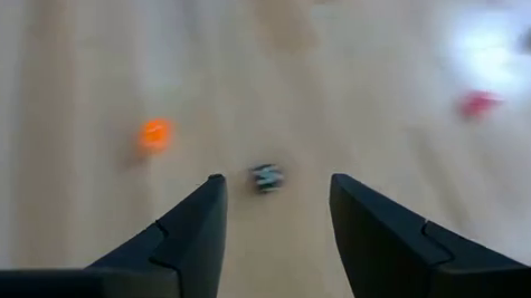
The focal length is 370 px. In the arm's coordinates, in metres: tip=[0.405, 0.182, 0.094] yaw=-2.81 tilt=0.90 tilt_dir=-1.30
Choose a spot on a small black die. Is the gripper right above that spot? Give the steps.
Small black die: pixel (267, 175)
Spot straight below the gripper: (258, 265)
Error right in the picture ≈ 0.004 m
Error up in the picture ≈ 0.049 m
Picture right, in the arm's axes = (cos(yaw), sin(yaw)) = (cos(-2.81), sin(-2.81)) = (-0.946, -0.326)
Picture up, in the arm's axes = (-sin(yaw), cos(yaw)) = (0.326, -0.946)
Move = error right · picture right + error up · picture up = 0.004 · (-0.946, -0.326) + 0.049 · (0.326, -0.946) = (0.012, -0.048) m
Goal = tip + move = (0.405, 0.182) + (0.012, -0.048) = (0.417, 0.134) m
Distance to move = √(0.012² + (-0.048)²) = 0.049 m
Lined up (within 0.02 m)? 0.049 ≥ 0.02, so no
